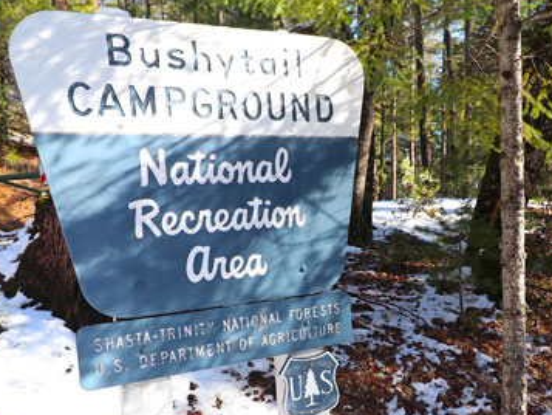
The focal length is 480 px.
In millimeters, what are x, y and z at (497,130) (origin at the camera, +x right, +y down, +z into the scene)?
(1925, -655, 4032)

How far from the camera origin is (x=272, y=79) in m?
3.06

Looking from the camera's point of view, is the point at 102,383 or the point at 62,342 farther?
the point at 62,342

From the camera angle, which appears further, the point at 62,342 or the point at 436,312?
the point at 436,312

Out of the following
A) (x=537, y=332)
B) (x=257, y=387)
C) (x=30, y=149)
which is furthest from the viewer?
(x=30, y=149)

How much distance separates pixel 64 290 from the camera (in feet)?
17.8

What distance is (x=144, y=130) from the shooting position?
2.72 m

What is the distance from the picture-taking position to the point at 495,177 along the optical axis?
21.3 ft

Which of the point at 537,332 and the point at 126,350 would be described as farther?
the point at 537,332

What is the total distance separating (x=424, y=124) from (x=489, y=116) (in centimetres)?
199

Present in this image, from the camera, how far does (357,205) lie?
8509 mm

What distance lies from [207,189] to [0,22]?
77.1ft

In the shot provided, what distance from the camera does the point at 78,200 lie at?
2565 millimetres

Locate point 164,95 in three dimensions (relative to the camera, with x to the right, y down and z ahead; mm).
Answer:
(-582, -590, 2780)

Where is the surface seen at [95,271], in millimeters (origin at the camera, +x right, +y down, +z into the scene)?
(-912, 344, 2578)

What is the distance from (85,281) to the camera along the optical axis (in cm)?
254

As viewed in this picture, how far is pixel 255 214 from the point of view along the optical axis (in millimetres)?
2952

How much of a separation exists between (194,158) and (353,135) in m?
1.10

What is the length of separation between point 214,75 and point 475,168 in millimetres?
4060

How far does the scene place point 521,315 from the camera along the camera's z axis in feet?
9.63

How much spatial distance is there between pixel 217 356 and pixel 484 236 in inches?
186

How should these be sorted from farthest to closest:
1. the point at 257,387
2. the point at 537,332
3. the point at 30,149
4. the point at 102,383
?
1. the point at 30,149
2. the point at 537,332
3. the point at 257,387
4. the point at 102,383

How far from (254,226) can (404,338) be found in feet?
11.4
